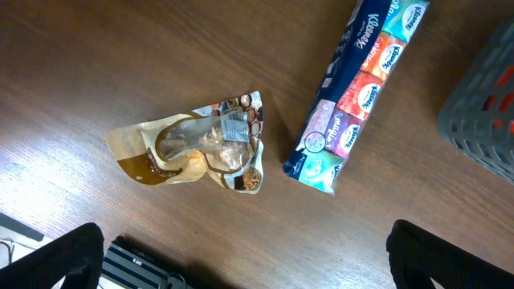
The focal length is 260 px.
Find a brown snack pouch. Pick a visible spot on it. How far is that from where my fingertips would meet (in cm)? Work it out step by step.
Where the fingertips would meet: at (255, 237), depth ≈ 9.5 cm
Brown snack pouch: at (202, 140), depth ≈ 35.7 cm
Forward = object depth - fingertip depth = 35.7 - 9.5 = 26.2 cm
Right of the fingertips ≈ -7.5 cm
Down from the fingertips ≈ -4.0 cm
Total distance = √(forward² + right² + down²) = √(26.2² + (-7.5)² + (-4.0)²) = 27.5 cm
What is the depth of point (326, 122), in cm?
32.6
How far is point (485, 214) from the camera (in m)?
0.404
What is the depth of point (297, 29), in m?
0.368
